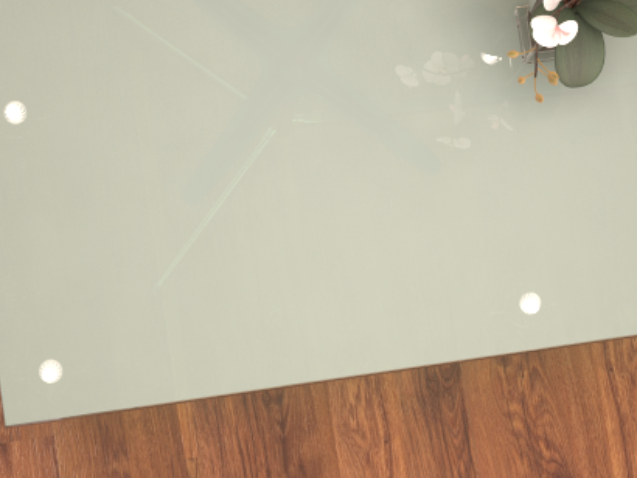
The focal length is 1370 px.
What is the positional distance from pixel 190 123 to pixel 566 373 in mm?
952

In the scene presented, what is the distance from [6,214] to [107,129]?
19 centimetres

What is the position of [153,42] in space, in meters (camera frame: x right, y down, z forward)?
(-0.24, -0.28, 1.99)

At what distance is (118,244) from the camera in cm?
194

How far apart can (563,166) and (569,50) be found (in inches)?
7.9

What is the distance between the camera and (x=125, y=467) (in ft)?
8.04

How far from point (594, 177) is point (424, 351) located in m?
0.36

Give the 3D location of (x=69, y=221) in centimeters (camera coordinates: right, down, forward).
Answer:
(-35, -2, 194)

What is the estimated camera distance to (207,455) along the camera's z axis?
97.0 inches

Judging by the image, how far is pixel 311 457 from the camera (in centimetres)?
248

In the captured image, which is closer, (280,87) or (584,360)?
(280,87)

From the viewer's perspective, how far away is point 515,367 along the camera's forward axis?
253 centimetres

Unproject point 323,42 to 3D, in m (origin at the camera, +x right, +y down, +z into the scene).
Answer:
(0.01, -0.28, 2.01)

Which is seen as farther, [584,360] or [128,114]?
[584,360]

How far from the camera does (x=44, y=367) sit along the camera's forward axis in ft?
6.27

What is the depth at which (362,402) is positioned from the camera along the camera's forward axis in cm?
250

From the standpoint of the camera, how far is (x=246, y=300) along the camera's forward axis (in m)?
1.95

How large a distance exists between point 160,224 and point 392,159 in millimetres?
346

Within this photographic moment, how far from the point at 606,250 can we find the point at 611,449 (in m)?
0.66

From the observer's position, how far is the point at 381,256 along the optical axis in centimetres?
197
